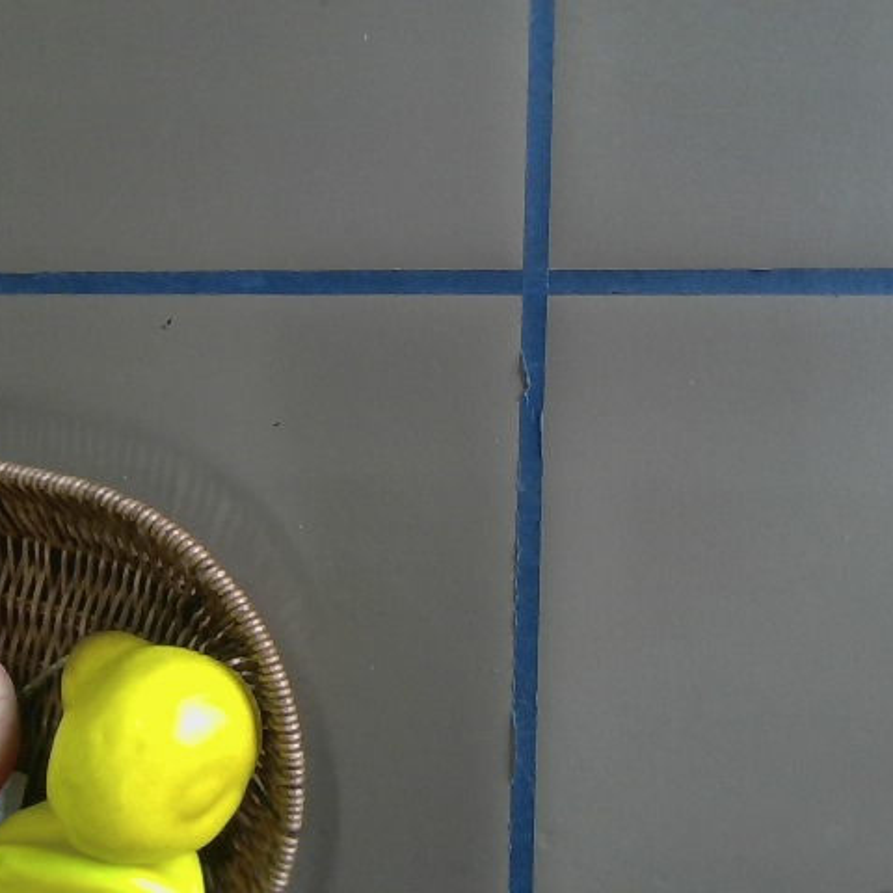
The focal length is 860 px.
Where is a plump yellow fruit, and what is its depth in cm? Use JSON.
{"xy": [153, 761], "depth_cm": 29.5}
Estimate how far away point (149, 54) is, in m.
0.366
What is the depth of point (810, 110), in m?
0.333
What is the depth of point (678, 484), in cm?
34.4
